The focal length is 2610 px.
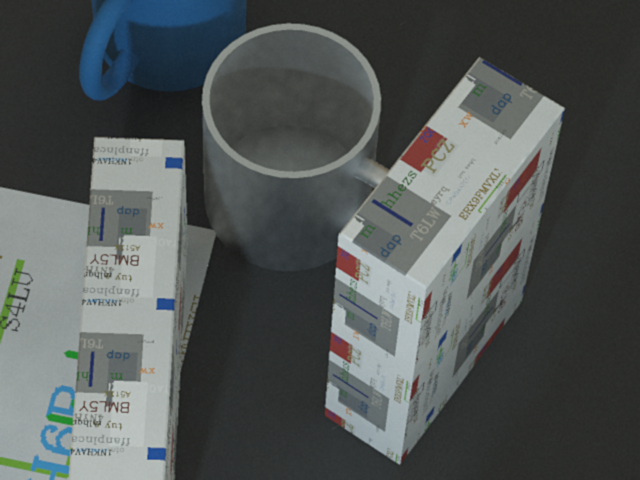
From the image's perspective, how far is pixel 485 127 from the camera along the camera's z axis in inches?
39.70

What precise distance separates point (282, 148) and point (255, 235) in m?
0.064

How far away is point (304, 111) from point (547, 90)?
0.118m

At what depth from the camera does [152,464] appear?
3.363 ft

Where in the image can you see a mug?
(156, 43)

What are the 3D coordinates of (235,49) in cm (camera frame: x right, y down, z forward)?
(-3.6, -8.2, 112.3)

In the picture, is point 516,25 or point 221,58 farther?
point 516,25

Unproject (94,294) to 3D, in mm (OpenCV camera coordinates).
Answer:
(-92, 22, 1058)

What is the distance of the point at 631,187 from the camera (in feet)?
3.925

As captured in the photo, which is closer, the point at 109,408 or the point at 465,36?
the point at 109,408

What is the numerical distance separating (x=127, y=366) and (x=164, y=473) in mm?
48

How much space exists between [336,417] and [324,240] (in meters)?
0.080

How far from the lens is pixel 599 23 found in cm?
123.7

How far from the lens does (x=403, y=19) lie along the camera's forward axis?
1234 millimetres

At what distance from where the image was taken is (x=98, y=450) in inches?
40.44

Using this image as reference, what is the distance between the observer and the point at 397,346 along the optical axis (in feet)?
3.390

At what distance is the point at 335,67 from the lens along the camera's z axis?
114.4cm
